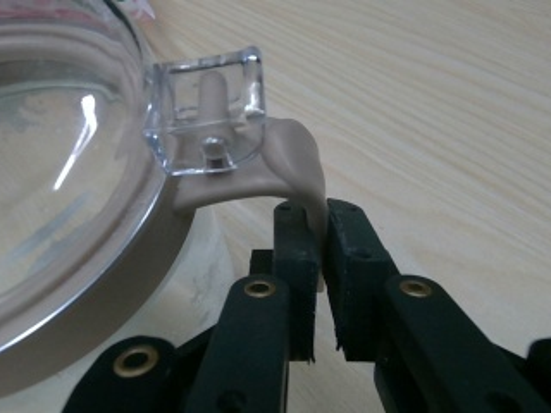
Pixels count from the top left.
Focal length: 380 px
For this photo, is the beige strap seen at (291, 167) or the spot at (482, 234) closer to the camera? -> The beige strap seen at (291, 167)
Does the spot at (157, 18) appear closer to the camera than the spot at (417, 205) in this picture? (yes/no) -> No
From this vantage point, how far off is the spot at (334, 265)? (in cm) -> 8.5 cm
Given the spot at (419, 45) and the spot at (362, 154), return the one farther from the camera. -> The spot at (419, 45)
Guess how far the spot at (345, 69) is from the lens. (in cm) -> 21.2 cm
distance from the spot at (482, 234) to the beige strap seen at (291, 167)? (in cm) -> 11.0 cm
